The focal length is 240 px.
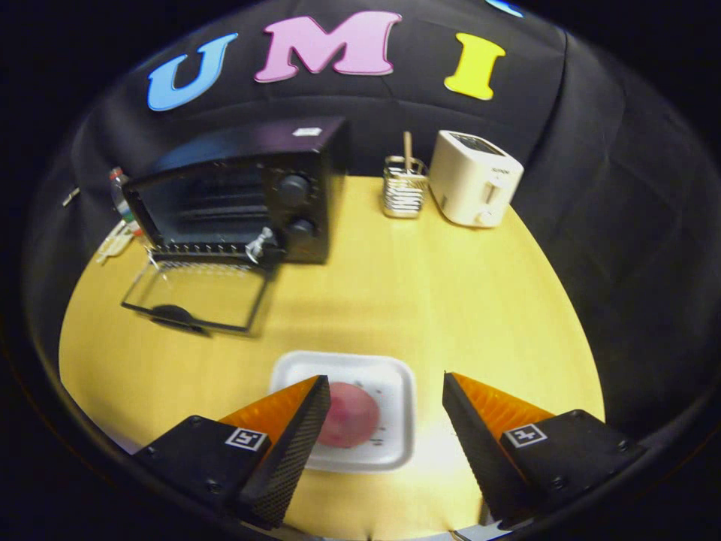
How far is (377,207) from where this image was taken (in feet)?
1.603

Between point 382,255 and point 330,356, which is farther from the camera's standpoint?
point 382,255

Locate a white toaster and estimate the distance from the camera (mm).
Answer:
(475,179), 380 mm

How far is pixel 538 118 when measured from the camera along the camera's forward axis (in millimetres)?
457

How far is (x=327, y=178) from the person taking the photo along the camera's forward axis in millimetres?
276

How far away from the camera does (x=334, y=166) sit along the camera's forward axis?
315 millimetres

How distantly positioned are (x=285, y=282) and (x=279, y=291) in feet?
0.057

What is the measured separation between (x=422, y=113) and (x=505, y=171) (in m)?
0.352

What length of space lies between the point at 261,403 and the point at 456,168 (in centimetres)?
48.4

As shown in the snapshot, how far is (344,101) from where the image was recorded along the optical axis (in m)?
0.491

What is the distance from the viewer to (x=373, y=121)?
54.8 cm

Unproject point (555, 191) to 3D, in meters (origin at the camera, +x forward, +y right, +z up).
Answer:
(0.573, 0.646, 0.318)

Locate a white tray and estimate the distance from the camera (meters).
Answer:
(393, 376), 0.262 meters

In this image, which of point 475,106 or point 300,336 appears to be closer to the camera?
point 300,336

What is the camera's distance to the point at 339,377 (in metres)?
0.262

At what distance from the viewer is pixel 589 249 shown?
1.607 feet

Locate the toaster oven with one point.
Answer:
(238,192)

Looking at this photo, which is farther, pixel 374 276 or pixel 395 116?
pixel 395 116

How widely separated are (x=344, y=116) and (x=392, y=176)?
32.6 centimetres

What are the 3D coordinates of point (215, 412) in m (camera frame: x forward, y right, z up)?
(0.227, -0.210, -0.220)
